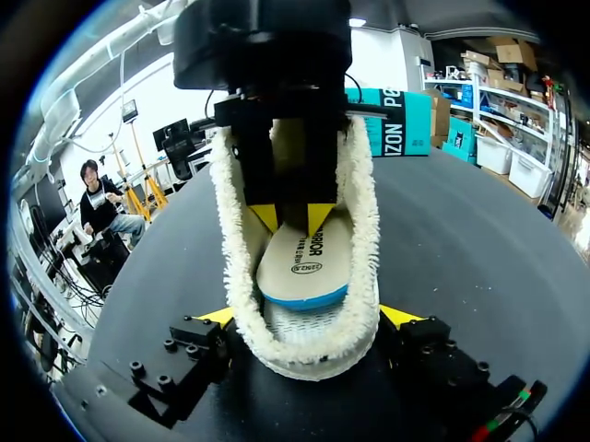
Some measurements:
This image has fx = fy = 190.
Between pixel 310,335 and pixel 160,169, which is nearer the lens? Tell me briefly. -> Of the two, pixel 160,169 and pixel 310,335, the one nearest the camera is pixel 310,335.
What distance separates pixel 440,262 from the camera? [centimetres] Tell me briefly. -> The estimated depth of pixel 440,262 from the camera is 12.9 cm.
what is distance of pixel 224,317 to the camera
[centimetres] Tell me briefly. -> The distance from the camera to pixel 224,317 is 9.1 cm.
